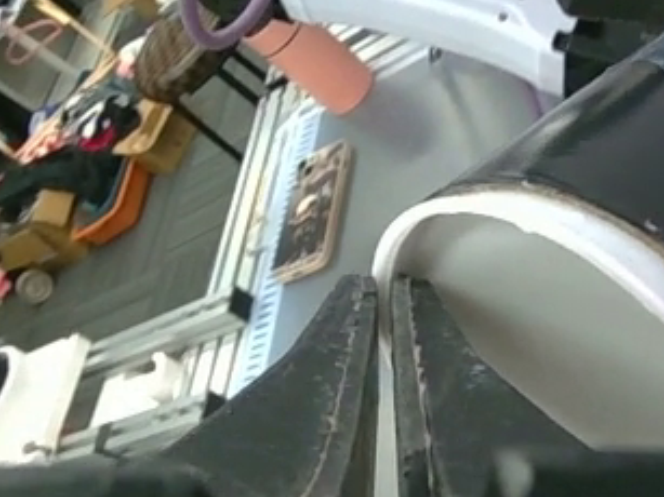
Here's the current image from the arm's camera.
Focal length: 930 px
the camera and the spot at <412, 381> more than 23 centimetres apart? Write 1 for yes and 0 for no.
0

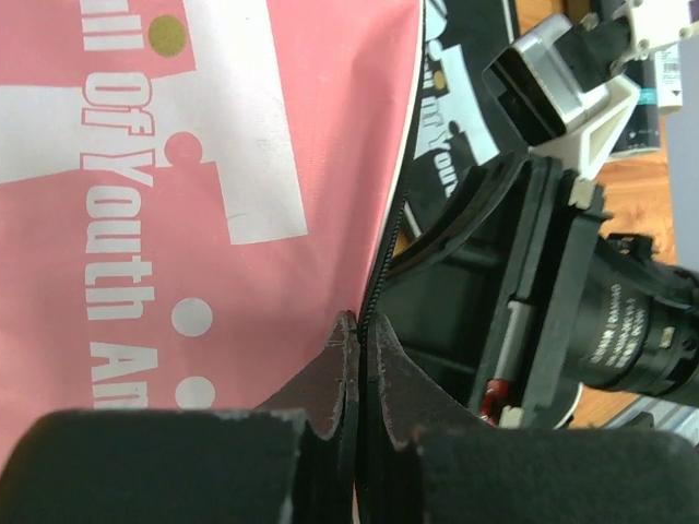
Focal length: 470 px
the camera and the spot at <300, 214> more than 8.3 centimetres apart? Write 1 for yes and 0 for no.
1

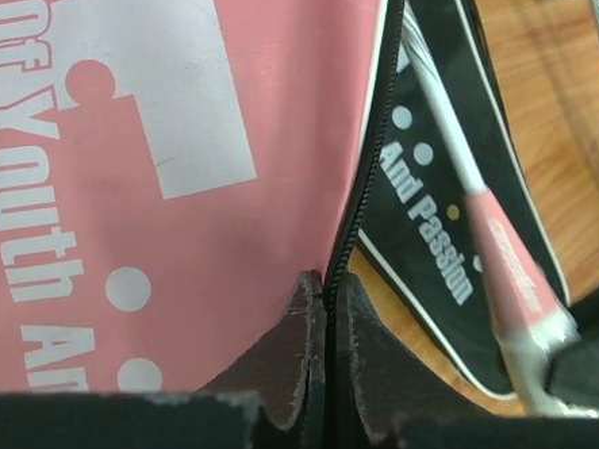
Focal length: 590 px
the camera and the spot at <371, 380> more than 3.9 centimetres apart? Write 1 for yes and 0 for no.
1

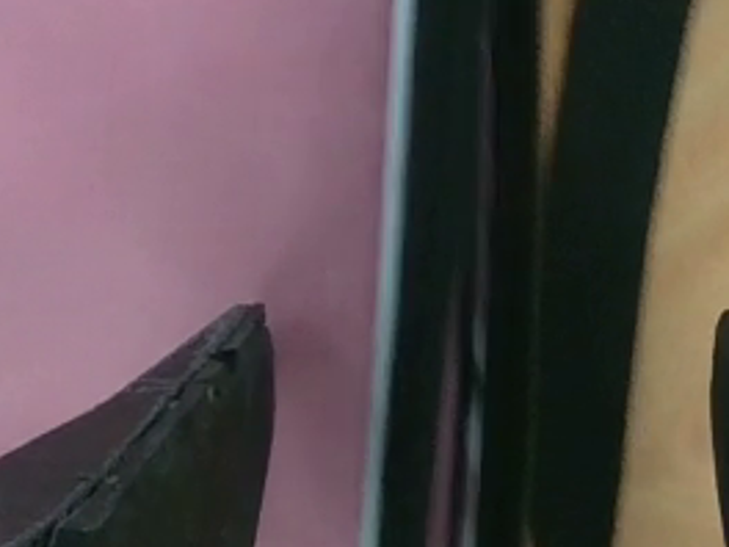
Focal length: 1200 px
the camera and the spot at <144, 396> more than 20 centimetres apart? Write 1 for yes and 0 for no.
0

